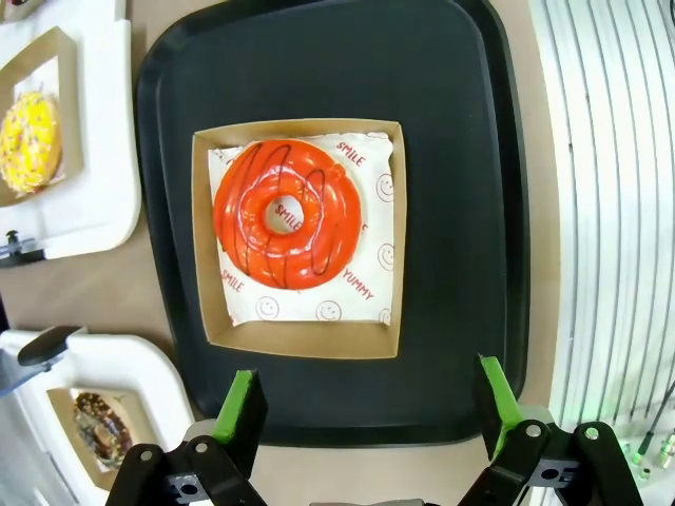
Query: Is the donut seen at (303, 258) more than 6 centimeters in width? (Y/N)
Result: Y
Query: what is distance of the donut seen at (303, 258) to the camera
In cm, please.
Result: 23.6
